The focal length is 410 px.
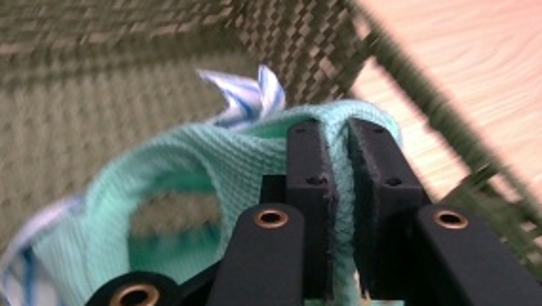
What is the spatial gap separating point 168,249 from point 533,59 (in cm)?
44.4

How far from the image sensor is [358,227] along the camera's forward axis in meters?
0.089

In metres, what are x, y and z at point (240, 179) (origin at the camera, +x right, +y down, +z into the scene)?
(-0.010, 0.008, 0.135)

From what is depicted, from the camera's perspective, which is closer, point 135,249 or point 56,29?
point 135,249

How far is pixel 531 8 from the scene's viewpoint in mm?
516

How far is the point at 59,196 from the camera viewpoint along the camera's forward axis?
24.1 cm

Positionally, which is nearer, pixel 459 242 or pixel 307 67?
pixel 459 242

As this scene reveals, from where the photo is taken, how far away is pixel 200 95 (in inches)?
11.96

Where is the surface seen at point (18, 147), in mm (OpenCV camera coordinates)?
(-149, -4, 253)

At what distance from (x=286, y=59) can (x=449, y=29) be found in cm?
25.3

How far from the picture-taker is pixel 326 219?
0.080 m

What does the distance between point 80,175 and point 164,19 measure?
14.1 cm

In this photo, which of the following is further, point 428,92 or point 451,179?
point 451,179

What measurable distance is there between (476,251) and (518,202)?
0.123m

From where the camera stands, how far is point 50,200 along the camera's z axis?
23.9 centimetres

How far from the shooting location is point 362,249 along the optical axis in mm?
87

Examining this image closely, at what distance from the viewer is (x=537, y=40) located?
47.1 centimetres

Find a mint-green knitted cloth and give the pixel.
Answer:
[210, 170]
